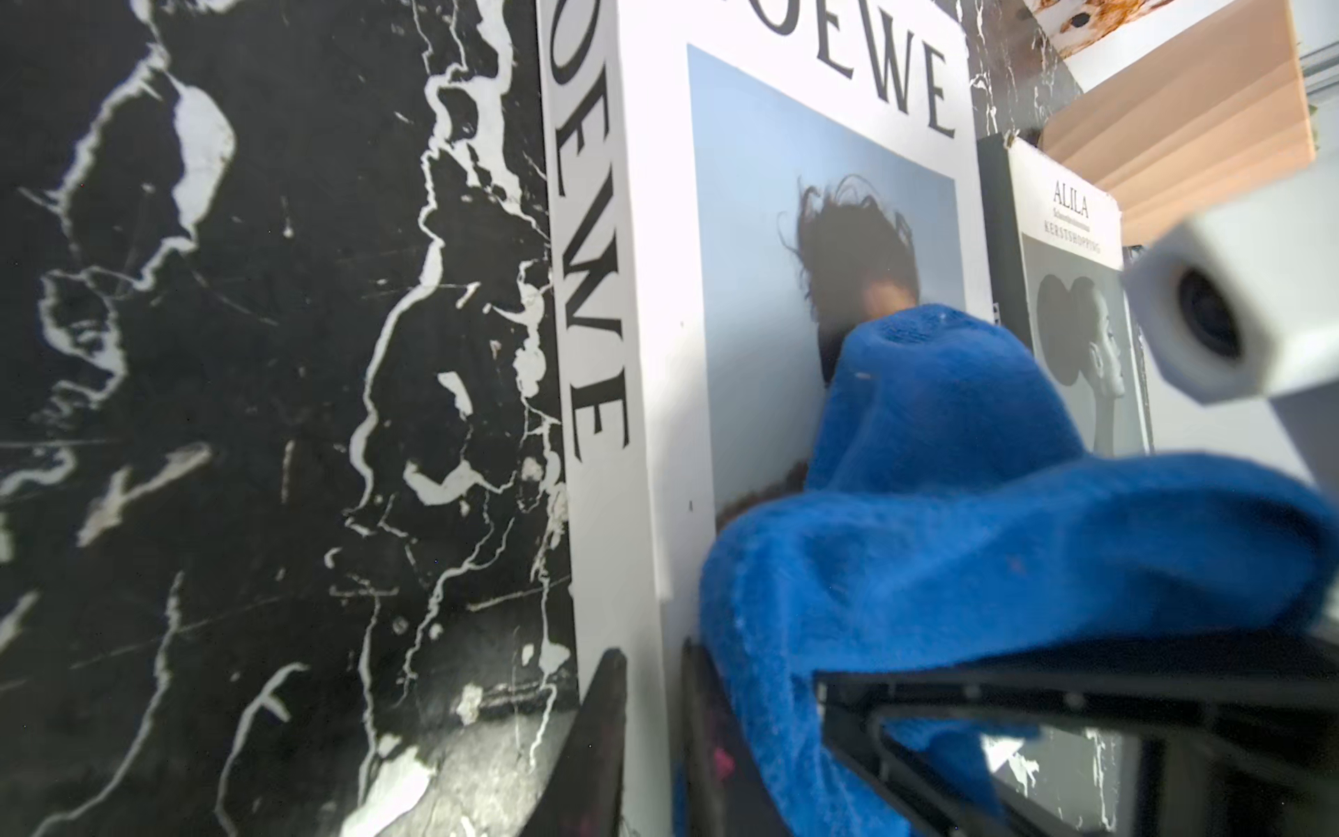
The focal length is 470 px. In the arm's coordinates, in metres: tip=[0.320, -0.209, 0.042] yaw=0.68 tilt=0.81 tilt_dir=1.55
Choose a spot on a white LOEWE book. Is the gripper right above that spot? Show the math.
White LOEWE book: pixel (764, 187)
Going straight down, the gripper lands at: (659, 673)
Error right in the picture ≈ 0.037 m
Error up in the picture ≈ 0.111 m
Picture right, in the arm's axes = (cos(yaw), sin(yaw)) = (cos(0.68), sin(0.68)) = (0.778, 0.629)
Picture up, in the arm's axes = (-sin(yaw), cos(yaw)) = (-0.629, 0.778)
Move = error right × picture right + error up × picture up = 0.037 × (0.778, 0.629) + 0.111 × (-0.629, 0.778) = (-0.041, 0.110) m
Target = tip + move = (0.320, -0.209) + (-0.041, 0.110) = (0.279, -0.099) m
Length of the move = √((-0.041)² + 0.110²) = 0.117 m
Lined up (within 0.02 m)? 0.117 ≥ 0.02, so no
